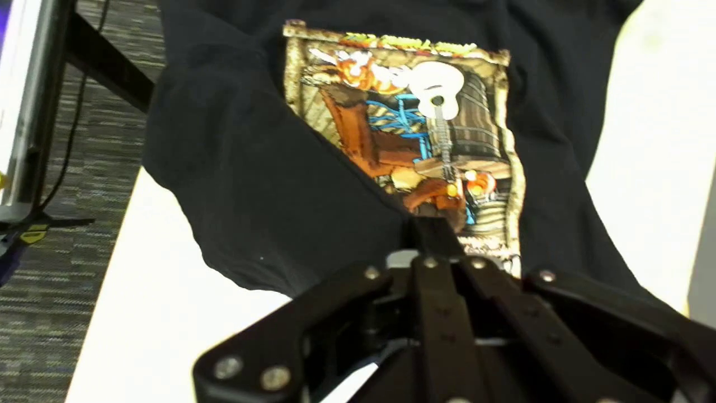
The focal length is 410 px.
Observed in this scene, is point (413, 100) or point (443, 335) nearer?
point (443, 335)

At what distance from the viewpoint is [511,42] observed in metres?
0.431

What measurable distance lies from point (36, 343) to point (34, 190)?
1.035 metres

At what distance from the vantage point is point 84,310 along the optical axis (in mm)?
1267

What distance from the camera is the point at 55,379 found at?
1251 millimetres

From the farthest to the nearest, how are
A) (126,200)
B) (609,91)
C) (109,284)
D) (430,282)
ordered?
(126,200) > (609,91) > (109,284) > (430,282)

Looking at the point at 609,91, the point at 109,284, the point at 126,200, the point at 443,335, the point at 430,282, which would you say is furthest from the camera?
the point at 126,200

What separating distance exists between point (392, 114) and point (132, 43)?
4.170 feet

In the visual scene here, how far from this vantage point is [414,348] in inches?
3.61

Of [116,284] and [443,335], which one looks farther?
[116,284]

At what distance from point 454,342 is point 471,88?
36.7cm

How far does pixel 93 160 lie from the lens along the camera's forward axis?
4.211ft

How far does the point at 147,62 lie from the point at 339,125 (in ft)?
3.949

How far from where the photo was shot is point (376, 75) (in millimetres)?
398

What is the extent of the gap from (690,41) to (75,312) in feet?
5.158

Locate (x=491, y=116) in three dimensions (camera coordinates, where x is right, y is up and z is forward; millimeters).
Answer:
(133, 85, 408)

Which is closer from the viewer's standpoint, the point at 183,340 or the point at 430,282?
the point at 430,282

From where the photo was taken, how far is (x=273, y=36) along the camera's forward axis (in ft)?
1.281

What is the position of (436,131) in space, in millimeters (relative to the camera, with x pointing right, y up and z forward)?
(75, 67, 395)

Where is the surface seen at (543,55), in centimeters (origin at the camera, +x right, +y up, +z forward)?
(19.9, 15.7, 44.1)

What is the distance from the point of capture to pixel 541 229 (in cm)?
40.5

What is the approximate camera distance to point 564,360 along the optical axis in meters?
0.079

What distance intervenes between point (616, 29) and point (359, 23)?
0.965ft
